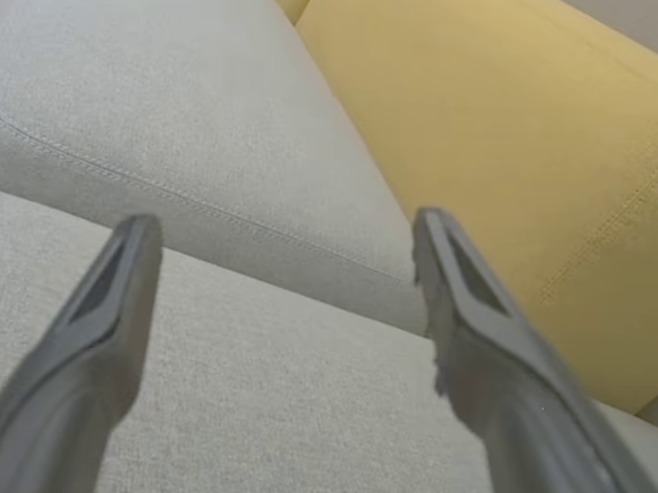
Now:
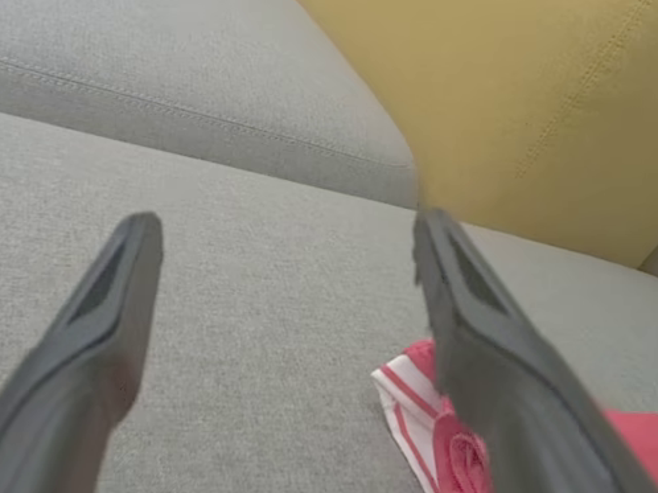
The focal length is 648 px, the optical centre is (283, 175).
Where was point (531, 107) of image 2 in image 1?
[550, 245]
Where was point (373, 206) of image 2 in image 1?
[386, 333]
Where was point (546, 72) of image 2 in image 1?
[568, 213]
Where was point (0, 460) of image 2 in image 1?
on the gripper
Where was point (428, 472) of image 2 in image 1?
out of view
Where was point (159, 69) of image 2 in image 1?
[198, 167]
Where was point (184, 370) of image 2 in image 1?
out of view
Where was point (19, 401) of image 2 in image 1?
on the gripper
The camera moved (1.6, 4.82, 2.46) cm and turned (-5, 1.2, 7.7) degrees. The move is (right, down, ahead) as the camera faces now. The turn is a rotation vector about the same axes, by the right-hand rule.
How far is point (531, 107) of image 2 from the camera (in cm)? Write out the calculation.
Same point in image 1: (550, 245)
Lens distortion: small
With the camera's turn undone = (550, 245) rotated by (5, -1.2, -7.7) degrees = (537, 153)
Disparity in y = 153 - 107 = 46 px
Pixels from centre = 153 - 175 = -22 px
Depth = (focal length * move down - pixels from centre * move ahead) / disparity = (648 * 4.82 - (-22) * 2.46) / 46 = (3123.36 - (-54.12)) / 46 = 3177.48 / 46 = 69.1 cm
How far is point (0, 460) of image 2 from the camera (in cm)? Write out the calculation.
Same point in image 1: it moves with the camera, so can't triangulate
Estimated depth ~ 6.5 cm
